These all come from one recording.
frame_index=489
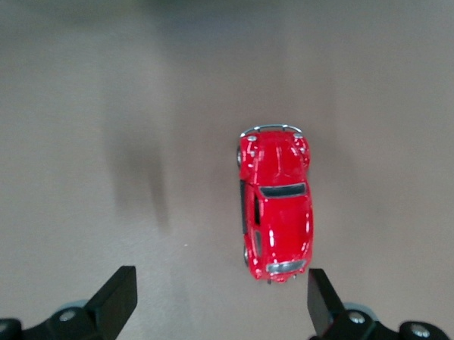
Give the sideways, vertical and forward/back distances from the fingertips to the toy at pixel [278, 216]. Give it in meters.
0.029 m to the right; 0.034 m up; 0.003 m back
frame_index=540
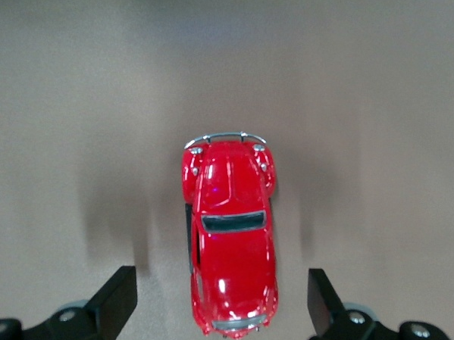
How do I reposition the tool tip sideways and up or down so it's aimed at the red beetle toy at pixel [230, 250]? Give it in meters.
0.004 m to the right; 0.027 m up
